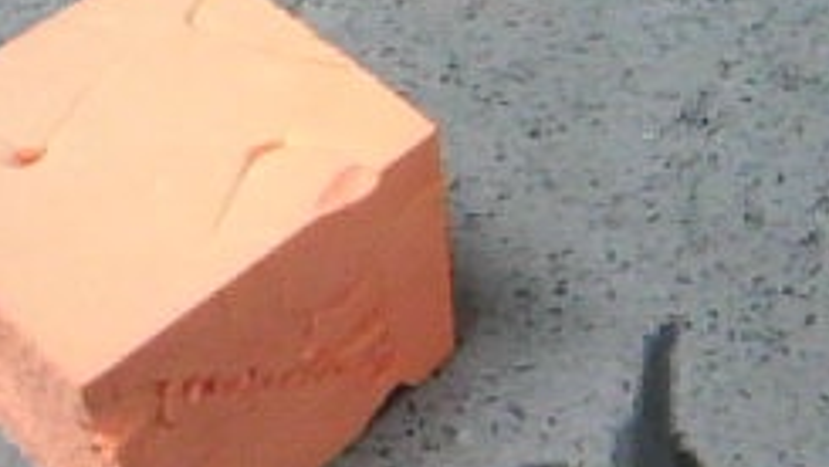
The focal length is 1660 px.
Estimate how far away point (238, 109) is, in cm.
24.5
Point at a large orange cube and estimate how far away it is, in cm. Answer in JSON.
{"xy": [157, 221], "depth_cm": 23.1}
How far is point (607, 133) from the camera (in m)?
0.322
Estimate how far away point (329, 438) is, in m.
0.268
